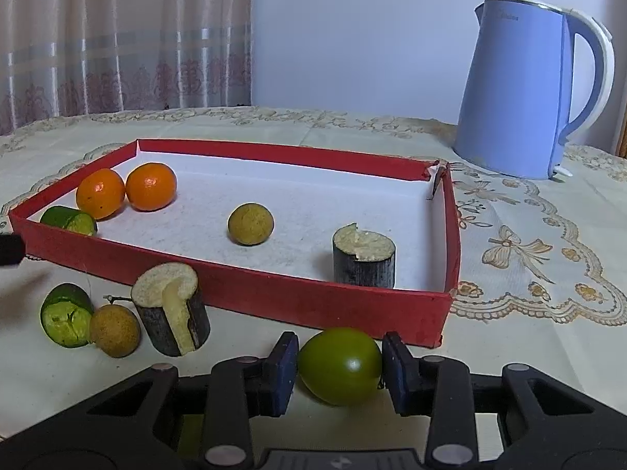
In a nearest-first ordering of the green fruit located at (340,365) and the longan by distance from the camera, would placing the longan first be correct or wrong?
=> wrong
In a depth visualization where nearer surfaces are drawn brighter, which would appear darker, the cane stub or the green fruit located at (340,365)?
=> the cane stub
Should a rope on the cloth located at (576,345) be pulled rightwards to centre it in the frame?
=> no
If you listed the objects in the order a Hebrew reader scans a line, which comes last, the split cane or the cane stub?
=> the split cane
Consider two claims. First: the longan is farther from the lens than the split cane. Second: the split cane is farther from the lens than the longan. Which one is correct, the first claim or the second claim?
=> the first claim
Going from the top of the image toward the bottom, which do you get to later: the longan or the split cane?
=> the split cane
